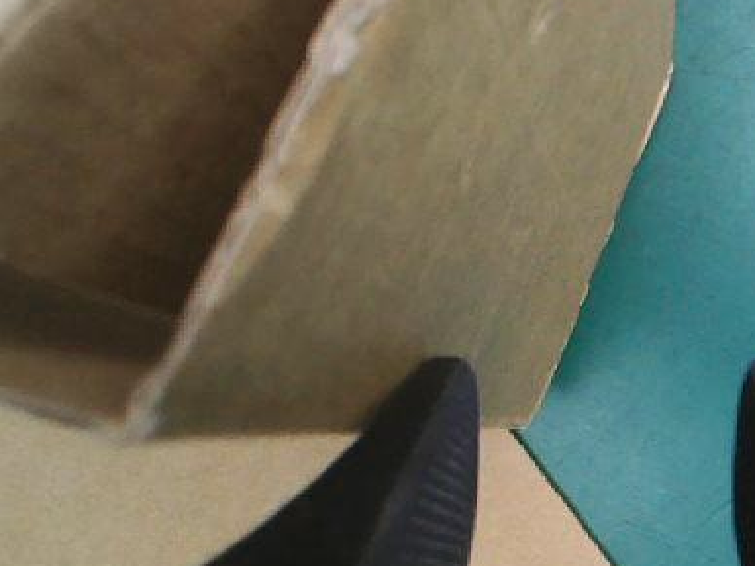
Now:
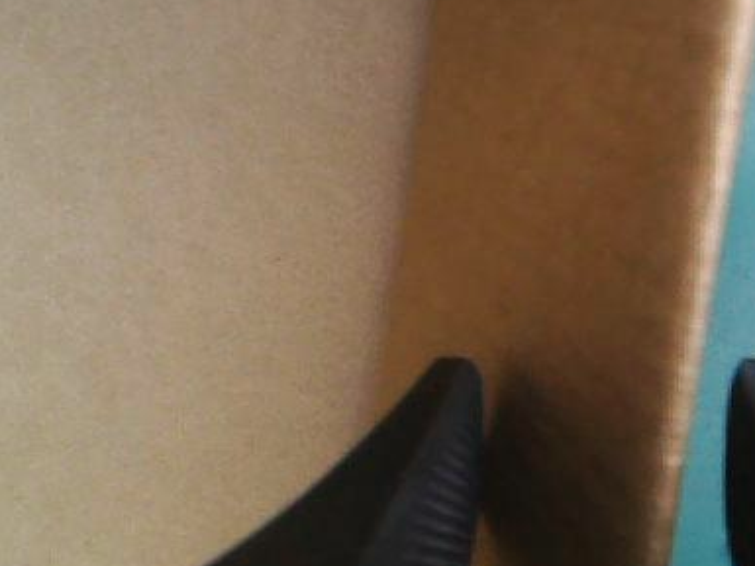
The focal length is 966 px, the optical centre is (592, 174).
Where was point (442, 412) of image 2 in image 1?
on the gripper
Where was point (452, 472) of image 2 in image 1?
on the gripper
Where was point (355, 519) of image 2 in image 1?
on the gripper
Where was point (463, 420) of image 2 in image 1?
on the gripper
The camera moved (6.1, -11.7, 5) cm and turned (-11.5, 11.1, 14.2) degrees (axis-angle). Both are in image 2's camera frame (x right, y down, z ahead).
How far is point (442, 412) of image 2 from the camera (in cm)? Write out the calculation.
In image 1: it moves with the camera, so can't triangulate
Depth ≈ 10.2 cm
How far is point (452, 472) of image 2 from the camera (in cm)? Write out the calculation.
In image 1: it moves with the camera, so can't triangulate
Depth ≈ 10.2 cm
